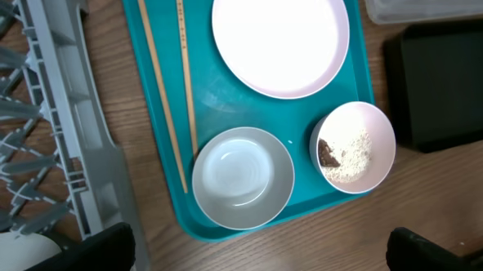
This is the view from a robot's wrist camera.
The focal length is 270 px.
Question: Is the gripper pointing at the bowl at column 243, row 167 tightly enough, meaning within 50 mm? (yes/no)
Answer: No.

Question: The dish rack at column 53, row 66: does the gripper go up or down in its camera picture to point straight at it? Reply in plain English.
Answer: In the wrist camera image, pointing straight at the dish rack at column 53, row 66 requires the gripper to move up.

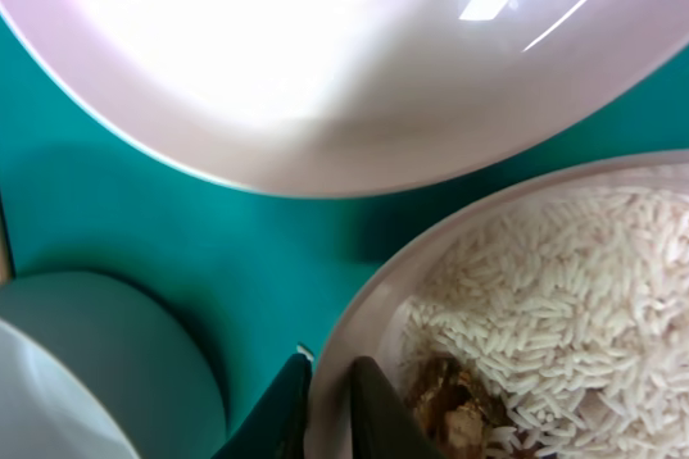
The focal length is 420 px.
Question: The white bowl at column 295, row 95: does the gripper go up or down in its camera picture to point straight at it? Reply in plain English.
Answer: In the wrist camera image, pointing straight at the white bowl at column 295, row 95 requires the gripper to move up.

